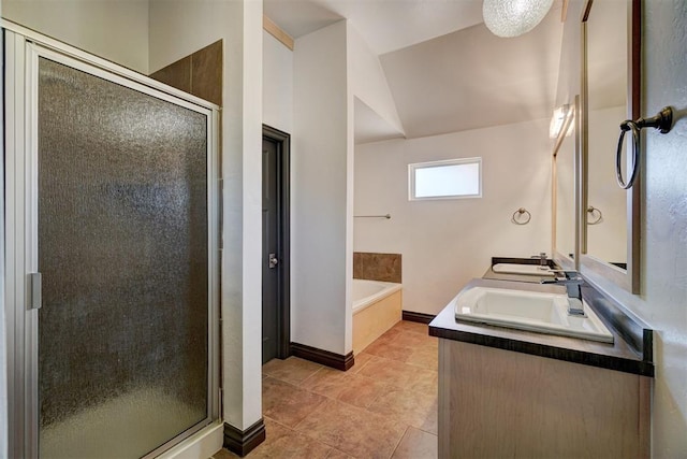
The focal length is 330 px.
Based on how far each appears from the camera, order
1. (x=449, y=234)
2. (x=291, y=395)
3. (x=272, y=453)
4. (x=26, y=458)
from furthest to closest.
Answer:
1. (x=449, y=234)
2. (x=291, y=395)
3. (x=272, y=453)
4. (x=26, y=458)

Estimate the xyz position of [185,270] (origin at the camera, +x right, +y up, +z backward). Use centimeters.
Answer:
(-79, -20, -163)

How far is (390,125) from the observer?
3.45 m

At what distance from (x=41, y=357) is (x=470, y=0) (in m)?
3.09

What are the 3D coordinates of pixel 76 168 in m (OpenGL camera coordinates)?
(-1.03, 0.24, -1.27)

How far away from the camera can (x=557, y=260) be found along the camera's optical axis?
2.67 metres

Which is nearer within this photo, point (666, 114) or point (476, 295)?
point (666, 114)

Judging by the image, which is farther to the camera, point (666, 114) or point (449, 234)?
point (449, 234)

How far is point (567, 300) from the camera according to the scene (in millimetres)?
1437

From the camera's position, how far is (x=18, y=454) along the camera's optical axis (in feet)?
3.64

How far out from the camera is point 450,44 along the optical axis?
109 inches

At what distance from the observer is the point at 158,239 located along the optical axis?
4.99ft

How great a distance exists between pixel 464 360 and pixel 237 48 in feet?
5.83

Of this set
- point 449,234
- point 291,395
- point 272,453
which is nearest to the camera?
point 272,453

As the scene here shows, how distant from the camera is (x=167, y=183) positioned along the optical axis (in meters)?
1.56

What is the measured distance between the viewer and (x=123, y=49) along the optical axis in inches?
87.5

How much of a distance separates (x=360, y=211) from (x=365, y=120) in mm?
1261

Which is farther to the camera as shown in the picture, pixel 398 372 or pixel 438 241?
pixel 438 241

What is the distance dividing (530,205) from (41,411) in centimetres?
370

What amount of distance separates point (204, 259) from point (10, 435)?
896mm

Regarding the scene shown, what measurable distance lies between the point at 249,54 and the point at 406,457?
2208mm

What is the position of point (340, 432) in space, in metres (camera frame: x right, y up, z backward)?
(-0.02, -1.14, -1.84)

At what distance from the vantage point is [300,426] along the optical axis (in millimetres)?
1894
